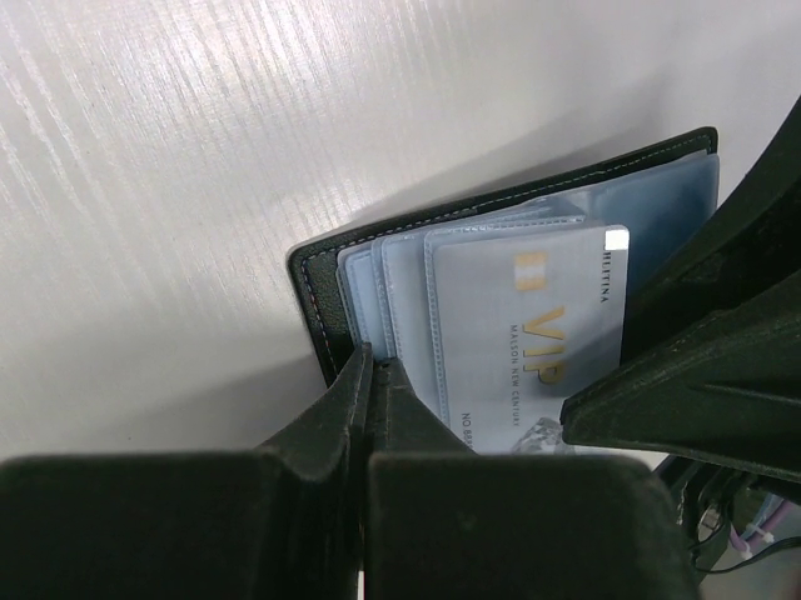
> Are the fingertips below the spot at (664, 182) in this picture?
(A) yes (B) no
(A)
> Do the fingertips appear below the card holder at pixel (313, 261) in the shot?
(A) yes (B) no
(A)
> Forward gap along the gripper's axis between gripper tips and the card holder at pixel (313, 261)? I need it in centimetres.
1.5 centimetres.
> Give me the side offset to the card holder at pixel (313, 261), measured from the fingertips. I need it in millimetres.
19 millimetres to the left.
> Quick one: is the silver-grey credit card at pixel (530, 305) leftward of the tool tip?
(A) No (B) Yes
(A)
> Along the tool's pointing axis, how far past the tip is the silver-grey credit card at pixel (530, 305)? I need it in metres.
0.009 metres.
